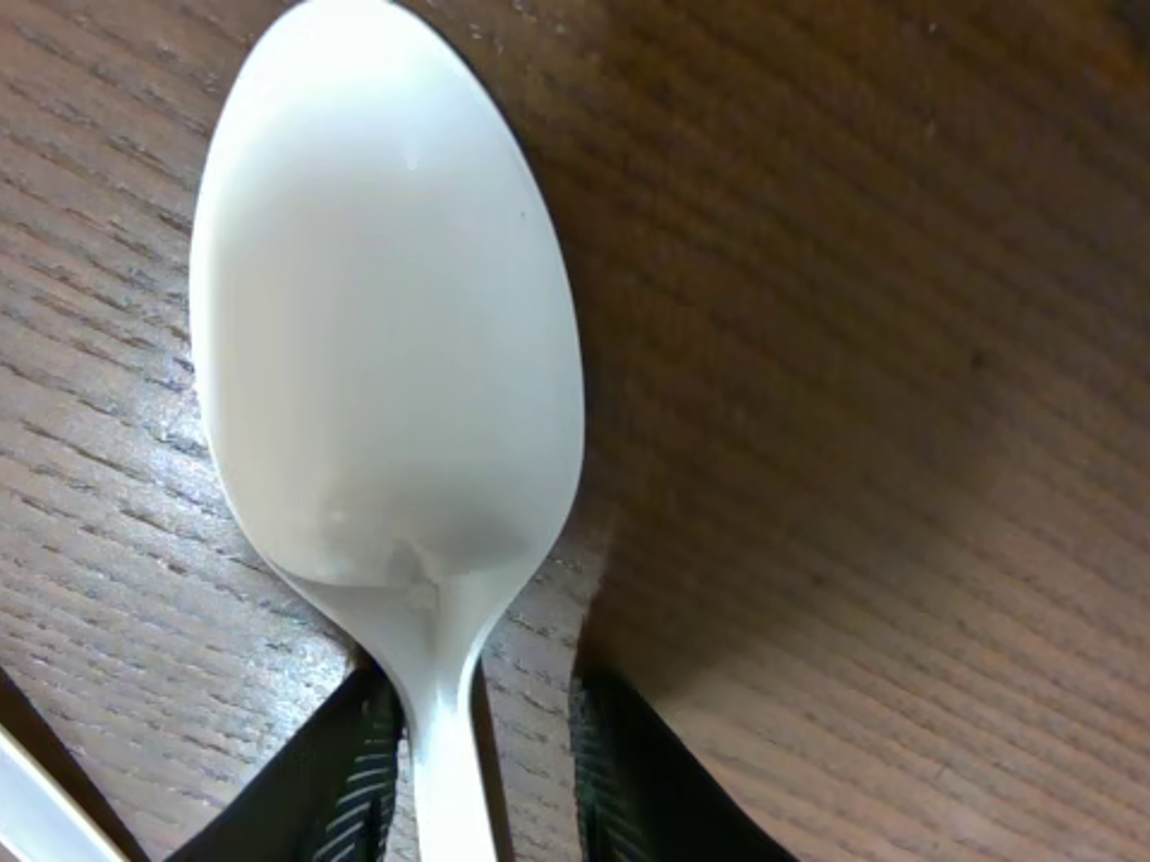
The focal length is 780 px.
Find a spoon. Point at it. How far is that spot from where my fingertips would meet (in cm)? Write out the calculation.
Where the fingertips would meet: pixel (467, 707), depth ≈ 9.5 cm
Spoon: pixel (386, 355), depth ≈ 7.6 cm
Ahead = object depth - fingertip depth = 7.6 - 9.5 = -1.9 cm
Right of the fingertips ≈ -0.8 cm
Down from the fingertips ≈ -4.1 cm
Total distance = √(ahead² + right² + down²) = √((-1.9)² + (-0.8)² + (-4.1)²) = 4.6 cm
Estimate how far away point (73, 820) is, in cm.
10.3
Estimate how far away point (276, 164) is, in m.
0.069
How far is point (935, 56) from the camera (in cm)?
6.8
